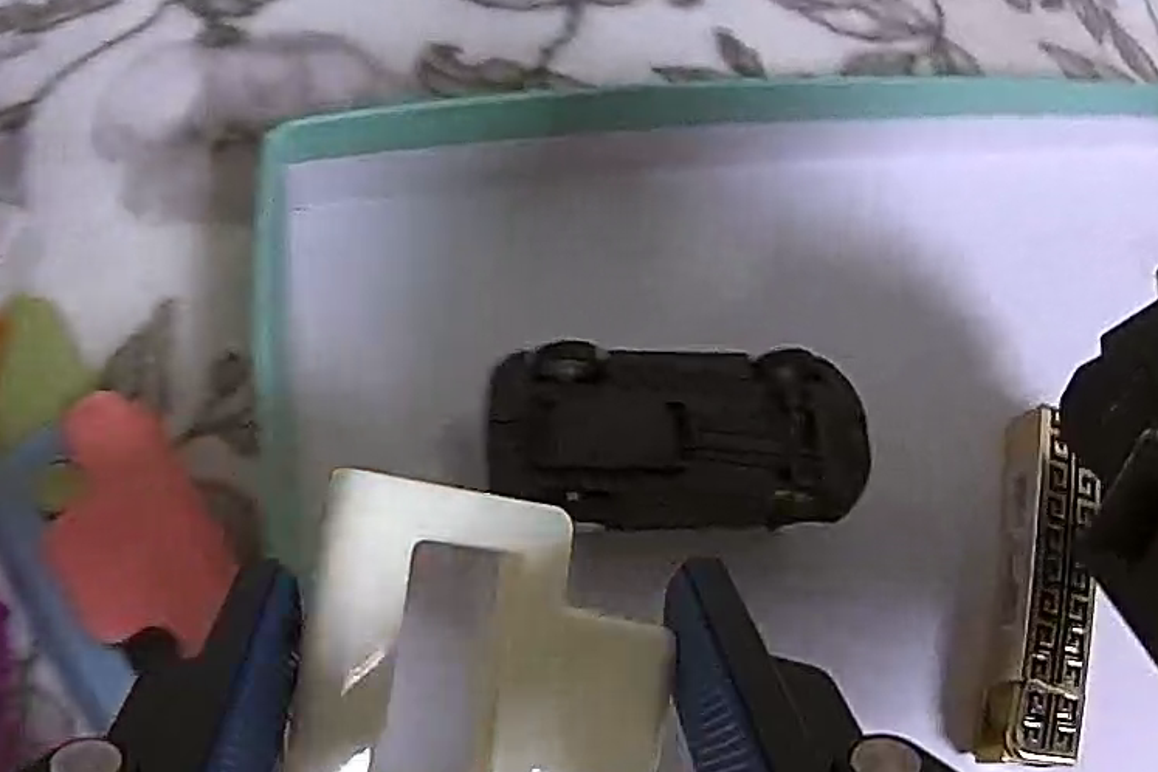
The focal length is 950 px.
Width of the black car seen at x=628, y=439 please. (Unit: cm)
about 3.3 cm

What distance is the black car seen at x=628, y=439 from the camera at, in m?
about 0.166 m

